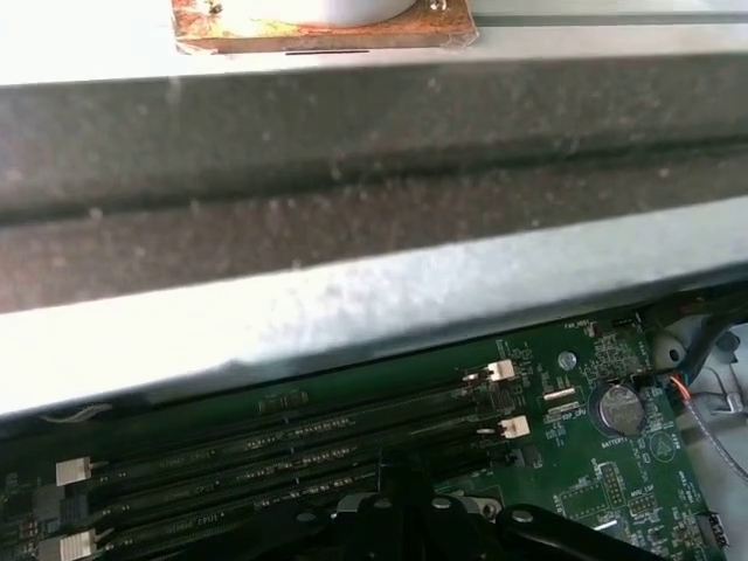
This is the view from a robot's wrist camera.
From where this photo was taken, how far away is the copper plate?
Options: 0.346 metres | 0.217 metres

0.217 metres

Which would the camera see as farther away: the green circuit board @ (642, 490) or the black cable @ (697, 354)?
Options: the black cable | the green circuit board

the black cable

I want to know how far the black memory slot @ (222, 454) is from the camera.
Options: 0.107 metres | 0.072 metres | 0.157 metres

0.157 metres

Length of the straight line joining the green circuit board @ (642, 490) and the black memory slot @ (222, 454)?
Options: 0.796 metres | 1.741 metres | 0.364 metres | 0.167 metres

0.167 metres

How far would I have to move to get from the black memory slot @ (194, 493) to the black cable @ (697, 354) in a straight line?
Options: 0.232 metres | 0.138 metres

0.232 metres

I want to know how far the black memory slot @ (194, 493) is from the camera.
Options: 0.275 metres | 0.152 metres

0.152 metres

